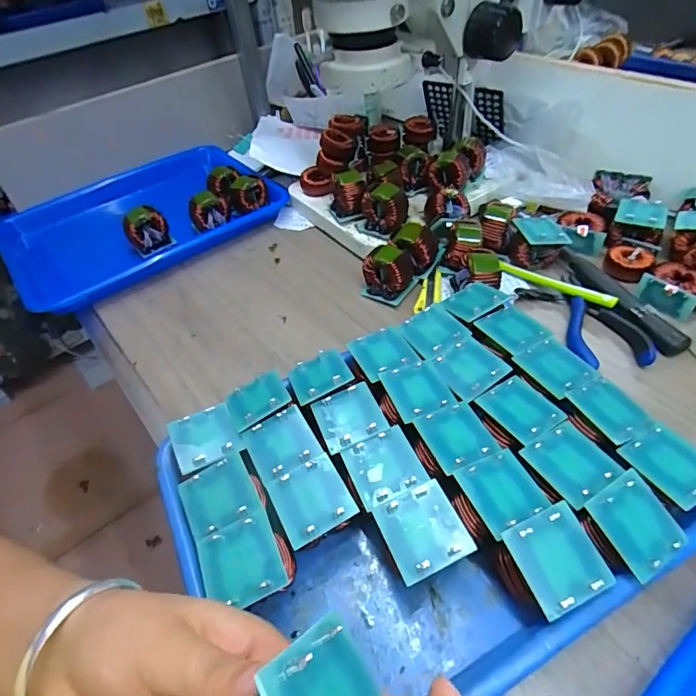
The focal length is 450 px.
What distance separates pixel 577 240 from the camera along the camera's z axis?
19.31 inches

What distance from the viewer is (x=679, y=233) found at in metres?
0.457

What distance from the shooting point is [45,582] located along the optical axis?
23.4 centimetres

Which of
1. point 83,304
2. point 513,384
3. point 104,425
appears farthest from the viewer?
point 104,425

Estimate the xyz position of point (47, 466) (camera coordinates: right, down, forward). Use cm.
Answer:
(-88.8, 34.9, 132.0)

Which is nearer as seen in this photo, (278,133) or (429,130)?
(429,130)

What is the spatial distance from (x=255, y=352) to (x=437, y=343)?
181mm

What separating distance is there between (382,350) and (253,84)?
0.582m

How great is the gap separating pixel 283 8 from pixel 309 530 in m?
1.424

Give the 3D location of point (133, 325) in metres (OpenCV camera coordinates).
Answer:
(-0.230, -0.024, 0.478)

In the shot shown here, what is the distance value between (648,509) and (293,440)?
0.221 meters

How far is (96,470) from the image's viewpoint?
4.224ft

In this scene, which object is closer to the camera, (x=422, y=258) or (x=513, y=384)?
(x=513, y=384)

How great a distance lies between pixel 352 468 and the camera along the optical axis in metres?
0.298

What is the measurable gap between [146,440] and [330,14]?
3.945 ft

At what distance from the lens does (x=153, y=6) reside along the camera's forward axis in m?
1.107

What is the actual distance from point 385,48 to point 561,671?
510 mm

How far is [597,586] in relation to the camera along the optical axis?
9.34 inches

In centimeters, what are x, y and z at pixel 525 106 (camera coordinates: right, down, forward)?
(24.0, -32.7, 60.5)

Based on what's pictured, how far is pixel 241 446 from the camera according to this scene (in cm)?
31.5

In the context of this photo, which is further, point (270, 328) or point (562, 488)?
point (270, 328)

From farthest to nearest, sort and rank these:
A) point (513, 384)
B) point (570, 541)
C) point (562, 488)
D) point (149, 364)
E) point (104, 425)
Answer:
1. point (104, 425)
2. point (149, 364)
3. point (513, 384)
4. point (562, 488)
5. point (570, 541)

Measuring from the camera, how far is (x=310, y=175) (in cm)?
57.5
